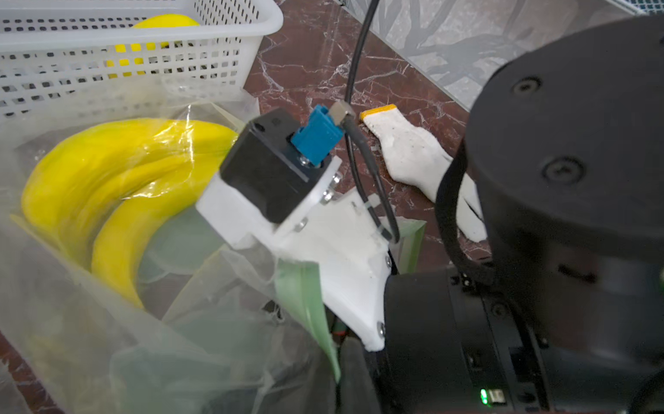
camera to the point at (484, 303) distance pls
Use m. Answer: 0.112m
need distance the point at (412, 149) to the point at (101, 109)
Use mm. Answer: 326mm
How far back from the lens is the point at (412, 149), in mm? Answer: 377mm
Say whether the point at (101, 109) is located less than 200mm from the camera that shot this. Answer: No
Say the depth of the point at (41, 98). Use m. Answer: 0.234m
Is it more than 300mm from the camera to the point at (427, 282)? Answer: No
